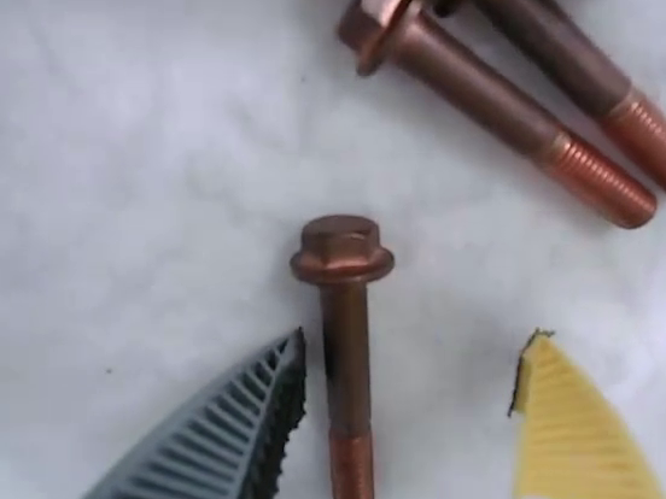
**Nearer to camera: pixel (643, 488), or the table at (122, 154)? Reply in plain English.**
Of pixel (643, 488) and the table at (122, 154), nearest the camera position is pixel (643, 488).

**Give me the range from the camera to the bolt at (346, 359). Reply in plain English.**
The depth of the bolt at (346, 359) is 11.2 centimetres.

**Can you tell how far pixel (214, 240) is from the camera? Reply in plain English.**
Pixel (214, 240) is at a depth of 11.6 centimetres.

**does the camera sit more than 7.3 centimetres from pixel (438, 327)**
yep

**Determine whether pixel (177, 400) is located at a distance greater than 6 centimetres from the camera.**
yep

